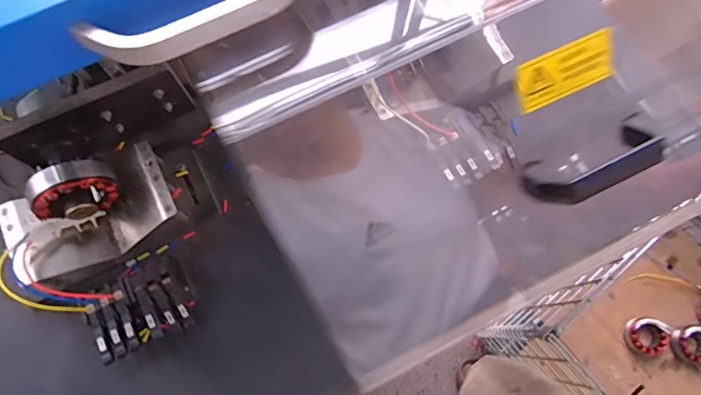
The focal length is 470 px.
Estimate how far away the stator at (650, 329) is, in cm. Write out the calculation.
Edges: (623, 331), (673, 331)
Actual size: about 11.8 cm
Apparent size = 673 - 623 = 50 px
Depth = focal length * actual size / apparent size = 470 * 11.8 / 50 = 110.9 cm
